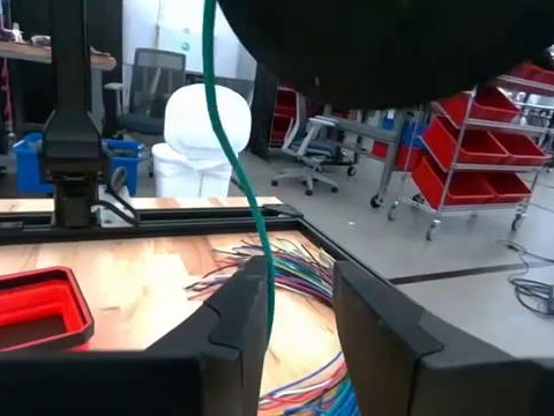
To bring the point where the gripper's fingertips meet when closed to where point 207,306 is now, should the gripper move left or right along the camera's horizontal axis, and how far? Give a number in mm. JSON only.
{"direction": "left", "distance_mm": 22}

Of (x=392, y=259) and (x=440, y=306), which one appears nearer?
(x=440, y=306)

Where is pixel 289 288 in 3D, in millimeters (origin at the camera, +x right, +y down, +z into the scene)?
(15, 104, 486)

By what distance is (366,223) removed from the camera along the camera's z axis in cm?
306.3

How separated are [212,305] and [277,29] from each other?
0.171 feet

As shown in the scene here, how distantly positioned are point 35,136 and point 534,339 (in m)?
2.67

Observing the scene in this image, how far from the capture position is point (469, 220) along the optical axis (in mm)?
3534

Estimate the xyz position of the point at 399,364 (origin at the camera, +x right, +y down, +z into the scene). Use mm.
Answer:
(21, 27, 64)

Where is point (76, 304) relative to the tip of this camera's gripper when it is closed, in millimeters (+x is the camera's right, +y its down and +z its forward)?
(-188, 68, 220)

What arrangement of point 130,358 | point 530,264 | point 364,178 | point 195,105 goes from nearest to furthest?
point 130,358 → point 195,105 → point 530,264 → point 364,178

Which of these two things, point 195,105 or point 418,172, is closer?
point 195,105

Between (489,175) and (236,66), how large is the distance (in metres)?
2.70

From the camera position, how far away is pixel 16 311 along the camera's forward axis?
0.34 m

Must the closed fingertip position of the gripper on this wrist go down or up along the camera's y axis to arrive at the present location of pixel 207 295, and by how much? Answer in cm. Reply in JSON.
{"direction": "down", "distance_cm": 8.5}

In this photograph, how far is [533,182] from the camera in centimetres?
356.1

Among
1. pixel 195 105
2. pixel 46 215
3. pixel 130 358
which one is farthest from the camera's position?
pixel 195 105

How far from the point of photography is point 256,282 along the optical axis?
85mm

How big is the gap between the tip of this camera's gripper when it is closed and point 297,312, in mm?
345

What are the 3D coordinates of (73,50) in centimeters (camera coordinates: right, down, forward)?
(-25.1, -19.4, 45.0)

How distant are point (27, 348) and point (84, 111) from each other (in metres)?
0.32

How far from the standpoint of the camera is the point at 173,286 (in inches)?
17.87

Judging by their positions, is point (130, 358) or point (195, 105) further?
point (195, 105)

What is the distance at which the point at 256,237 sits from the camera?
626 mm

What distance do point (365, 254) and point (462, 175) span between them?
1180 mm

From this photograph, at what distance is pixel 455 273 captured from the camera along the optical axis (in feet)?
7.88

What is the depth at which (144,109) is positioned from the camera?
334.0 centimetres

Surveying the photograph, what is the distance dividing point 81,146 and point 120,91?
2.81 meters
